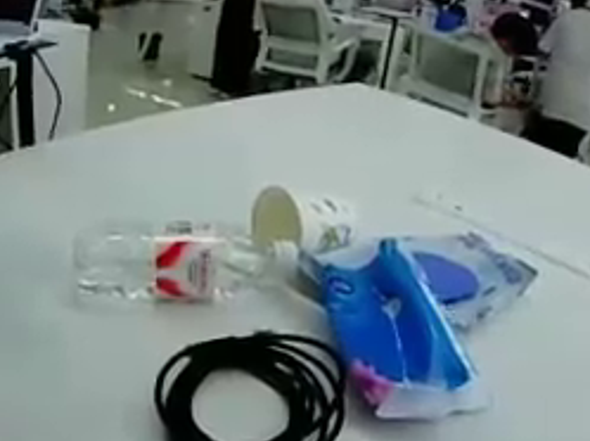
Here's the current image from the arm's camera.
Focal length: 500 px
What's the minimum gripper opening that fits around the bottle located at (181,259)? No need to be exact. Tell me briefly. roughly 6 cm
I need the actual distance from the bottle located at (181,259) to the paper cup located at (318,224), not the on-screen one. No need to be exact. Tell me briefly. ~12 cm
please estimate depth for the paper cup located at (318,224)
No need to be exact. Tell me briefly. Depth: 43 cm.
Depth to the bottle located at (181,259), please. No need to be exact. Tell me briefly. It's roughly 36 cm from the lens.
